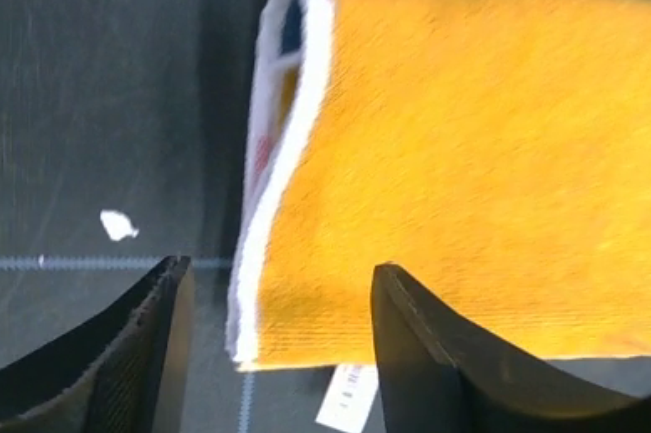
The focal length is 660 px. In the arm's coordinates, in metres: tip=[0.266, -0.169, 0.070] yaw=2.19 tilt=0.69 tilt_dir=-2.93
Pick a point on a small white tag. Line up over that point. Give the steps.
Small white tag: at (352, 390)
Spot straight below the gripper: (246, 236)
Offset right in the picture ≈ 0.040 m
Offset up in the picture ≈ -0.063 m
Picture right, in the arm's axes = (cos(yaw), sin(yaw)) = (cos(2.19), sin(2.19)) = (-0.580, 0.814)
Picture up, in the arm's axes = (-sin(yaw), cos(yaw)) = (-0.814, -0.580)
Move = offset right × picture right + offset up × picture up = 0.040 × (-0.580, 0.814) + (-0.063) × (-0.814, -0.580) = (0.028, 0.069) m
Goal = tip + move = (0.266, -0.169) + (0.028, 0.069) = (0.294, -0.100) m
Length of the move = √(0.028² + 0.069²) = 0.074 m
Lined up already (within 0.02 m)? 0.074 ≥ 0.02, so no
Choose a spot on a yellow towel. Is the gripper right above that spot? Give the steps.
Yellow towel: at (593, 164)
Spot straight below the gripper: (246, 236)
Offset right in the picture ≈ 0.122 m
Offset up in the picture ≈ 0.010 m
Picture right, in the arm's axes = (cos(yaw), sin(yaw)) = (cos(2.19), sin(2.19)) = (-0.580, 0.814)
Picture up, in the arm's axes = (-sin(yaw), cos(yaw)) = (-0.814, -0.580)
Move = offset right × picture right + offset up × picture up = 0.122 × (-0.580, 0.814) + 0.010 × (-0.814, -0.580) = (-0.079, 0.094) m
Goal = tip + move = (0.266, -0.169) + (-0.079, 0.094) = (0.187, -0.075) m
Length of the move = √((-0.079)² + 0.094²) = 0.123 m
Lined up (within 0.02 m)? 0.123 ≥ 0.02, so no
